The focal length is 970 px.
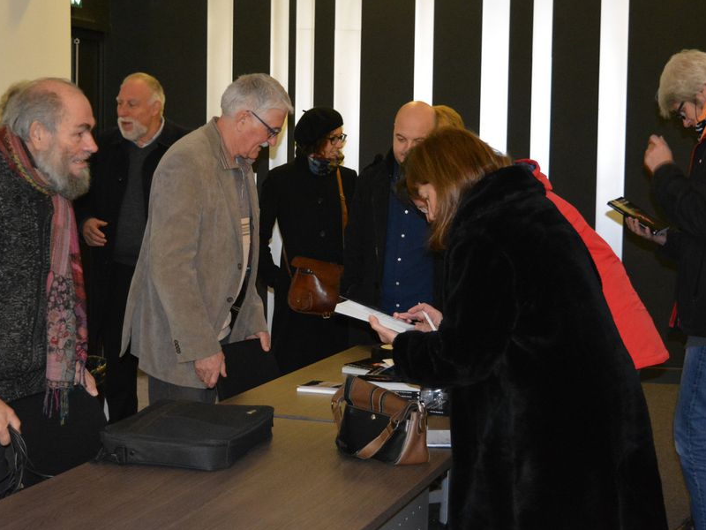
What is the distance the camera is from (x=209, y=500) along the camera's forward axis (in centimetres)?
223

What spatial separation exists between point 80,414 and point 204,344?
51 centimetres

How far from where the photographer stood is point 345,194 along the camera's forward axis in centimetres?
523

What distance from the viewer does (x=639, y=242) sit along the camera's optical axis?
7.23m

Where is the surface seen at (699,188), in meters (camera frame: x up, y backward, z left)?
(0.27, -3.47, -1.22)

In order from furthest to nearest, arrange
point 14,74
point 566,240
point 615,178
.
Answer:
point 615,178 > point 14,74 > point 566,240

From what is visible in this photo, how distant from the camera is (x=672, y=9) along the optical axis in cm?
710

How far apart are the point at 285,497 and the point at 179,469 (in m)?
0.33

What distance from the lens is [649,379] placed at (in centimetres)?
735

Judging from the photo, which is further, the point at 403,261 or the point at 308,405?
the point at 403,261

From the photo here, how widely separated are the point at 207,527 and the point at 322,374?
1.68 m

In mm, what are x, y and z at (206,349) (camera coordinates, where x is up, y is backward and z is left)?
(-283, -3249, 491)

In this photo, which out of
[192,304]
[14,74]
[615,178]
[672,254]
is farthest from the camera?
[615,178]

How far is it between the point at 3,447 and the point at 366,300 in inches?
86.0

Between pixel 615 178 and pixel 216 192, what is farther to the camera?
pixel 615 178

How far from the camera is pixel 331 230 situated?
5125mm

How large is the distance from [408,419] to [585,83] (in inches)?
207

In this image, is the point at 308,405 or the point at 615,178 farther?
the point at 615,178

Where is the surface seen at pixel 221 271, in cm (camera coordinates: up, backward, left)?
(-2, -341, 46)

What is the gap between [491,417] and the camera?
2345mm

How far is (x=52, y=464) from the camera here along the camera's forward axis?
2.74 m

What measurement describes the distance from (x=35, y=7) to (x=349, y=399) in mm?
3366

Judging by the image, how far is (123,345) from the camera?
11.4 feet
